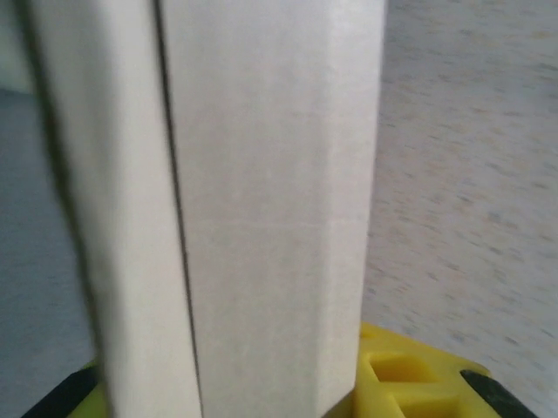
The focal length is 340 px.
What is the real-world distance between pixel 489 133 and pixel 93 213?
19.7cm

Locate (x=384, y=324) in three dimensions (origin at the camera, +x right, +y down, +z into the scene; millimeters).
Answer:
(63, 69, 201)

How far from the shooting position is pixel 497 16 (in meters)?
0.180

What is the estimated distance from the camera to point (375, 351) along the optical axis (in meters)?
0.070

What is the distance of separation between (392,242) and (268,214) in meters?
0.165

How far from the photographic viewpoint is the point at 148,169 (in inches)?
1.86

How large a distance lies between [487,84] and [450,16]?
4.5 centimetres

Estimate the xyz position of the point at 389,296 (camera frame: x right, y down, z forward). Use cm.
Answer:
(6.5, 5.2, 20.0)

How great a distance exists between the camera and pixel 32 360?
351mm

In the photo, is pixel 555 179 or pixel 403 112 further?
pixel 403 112

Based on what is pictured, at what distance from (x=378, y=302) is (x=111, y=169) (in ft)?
0.617

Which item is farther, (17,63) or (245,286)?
(17,63)

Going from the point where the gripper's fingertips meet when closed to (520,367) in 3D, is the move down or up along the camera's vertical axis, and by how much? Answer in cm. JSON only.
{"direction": "down", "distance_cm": 4.7}

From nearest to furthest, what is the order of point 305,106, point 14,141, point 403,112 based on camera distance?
point 305,106 < point 403,112 < point 14,141

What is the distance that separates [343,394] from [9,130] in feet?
1.542

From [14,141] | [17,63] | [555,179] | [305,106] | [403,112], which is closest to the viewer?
[305,106]

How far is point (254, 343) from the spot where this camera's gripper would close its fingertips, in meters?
0.039

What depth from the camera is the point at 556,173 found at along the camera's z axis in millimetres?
167

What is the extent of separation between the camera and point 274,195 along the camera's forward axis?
51 mm

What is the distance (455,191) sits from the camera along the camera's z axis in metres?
0.187

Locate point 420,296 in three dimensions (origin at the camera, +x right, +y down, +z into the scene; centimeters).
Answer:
(8.1, 5.0, 19.3)

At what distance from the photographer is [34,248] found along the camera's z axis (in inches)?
13.99

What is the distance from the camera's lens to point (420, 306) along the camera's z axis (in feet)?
0.632

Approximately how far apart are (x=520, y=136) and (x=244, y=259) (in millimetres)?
184

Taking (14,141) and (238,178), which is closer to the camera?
(238,178)

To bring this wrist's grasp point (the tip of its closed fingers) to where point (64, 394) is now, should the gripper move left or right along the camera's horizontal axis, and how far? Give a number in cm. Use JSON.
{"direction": "left", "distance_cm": 3.7}

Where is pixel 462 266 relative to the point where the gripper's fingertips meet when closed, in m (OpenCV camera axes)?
(0.099, -0.003, 0.091)
